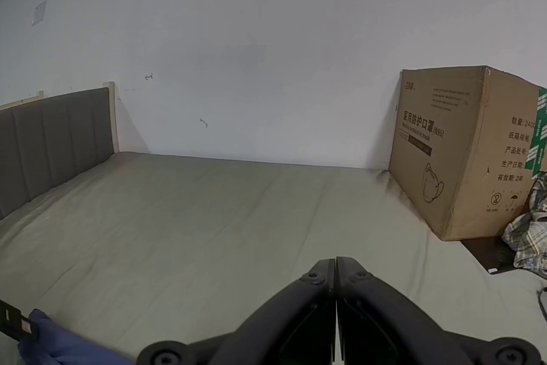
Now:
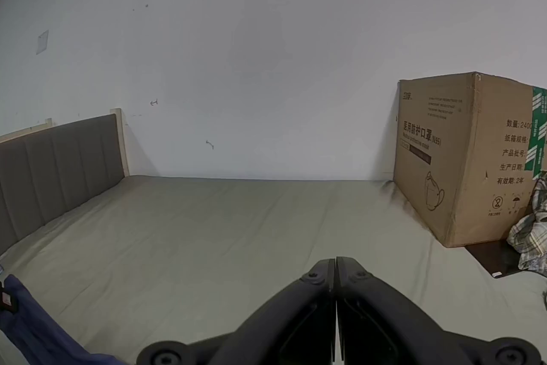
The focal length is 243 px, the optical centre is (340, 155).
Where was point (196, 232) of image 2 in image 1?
[186, 213]
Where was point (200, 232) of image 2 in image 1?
[190, 213]
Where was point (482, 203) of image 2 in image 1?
[481, 199]
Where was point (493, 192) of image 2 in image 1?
[493, 188]
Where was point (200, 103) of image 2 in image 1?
[197, 79]
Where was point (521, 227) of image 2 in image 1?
[517, 225]
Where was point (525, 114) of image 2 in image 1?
[530, 113]
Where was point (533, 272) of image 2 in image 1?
[528, 270]
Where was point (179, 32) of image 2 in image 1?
[180, 6]
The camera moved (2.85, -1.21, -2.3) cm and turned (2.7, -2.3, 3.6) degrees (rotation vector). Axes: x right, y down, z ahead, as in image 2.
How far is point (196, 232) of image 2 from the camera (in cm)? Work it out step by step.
In image 1: (186, 213)
Lens distortion: too large to triangulate
Estimated depth ≈ 64.4 cm
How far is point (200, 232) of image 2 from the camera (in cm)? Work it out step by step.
In image 1: (190, 213)
Lens distortion: too large to triangulate
Estimated depth ≈ 64.9 cm
